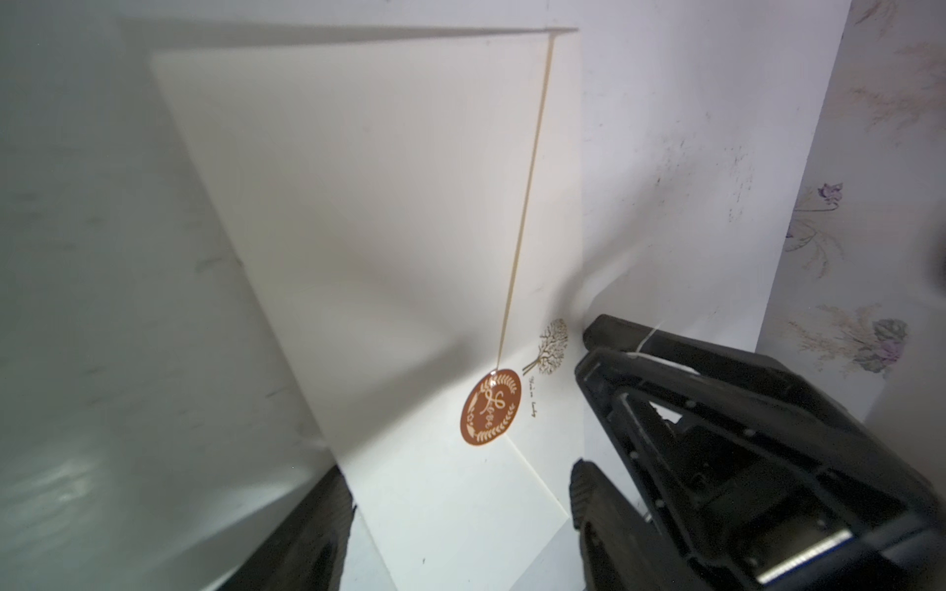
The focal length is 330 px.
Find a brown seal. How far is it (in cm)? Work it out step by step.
Location: (490, 407)
Edges: (471, 444), (510, 370)
Size in pixels = sqrt((510 - 471)^2 + (444 - 370)^2) = 84 px
Physical size: about 3.0 cm
Distance from the camera = focal length * physical size / size in pixels = 330 * 3.0 / 84 = 11.8 cm
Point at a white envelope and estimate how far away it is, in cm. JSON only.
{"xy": [359, 150], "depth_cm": 7.3}
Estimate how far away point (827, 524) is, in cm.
8.9
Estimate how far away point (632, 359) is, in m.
0.114
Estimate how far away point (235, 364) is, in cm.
7.1
